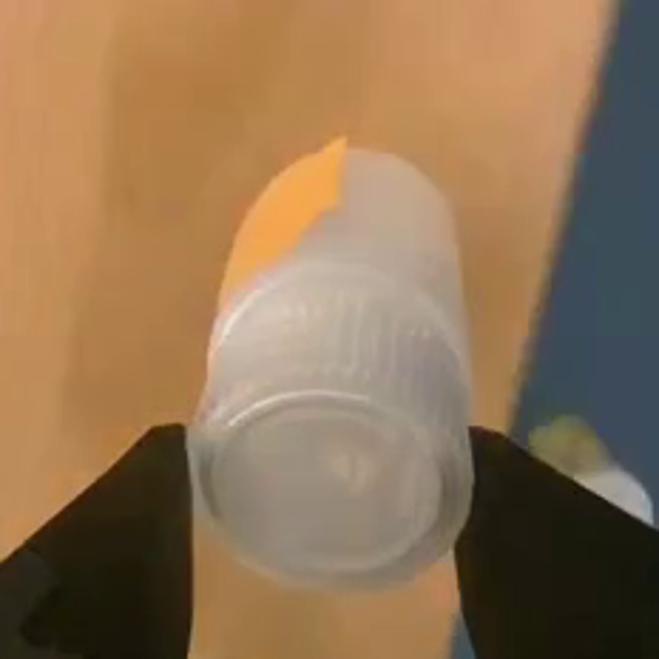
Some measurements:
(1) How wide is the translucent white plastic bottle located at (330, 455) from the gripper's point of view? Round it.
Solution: 3cm
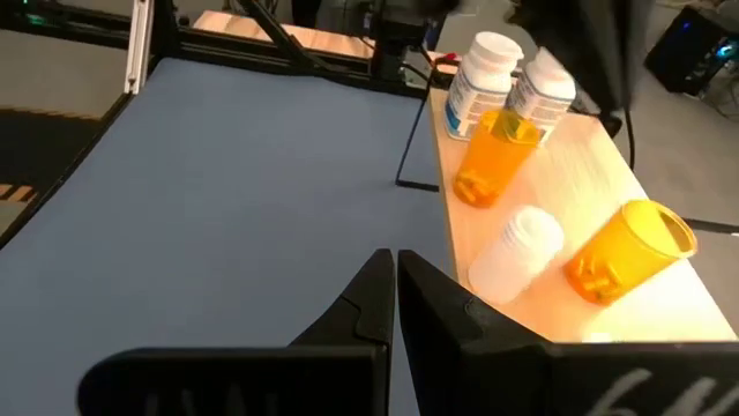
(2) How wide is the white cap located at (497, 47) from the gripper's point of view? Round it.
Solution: 4cm
